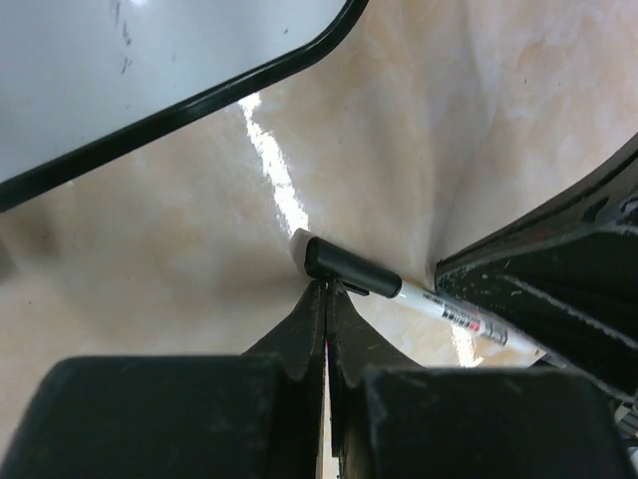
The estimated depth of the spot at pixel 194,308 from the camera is 13.2 cm.
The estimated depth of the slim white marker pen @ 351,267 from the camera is 14.5 cm.
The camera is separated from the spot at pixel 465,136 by 16.8 cm.
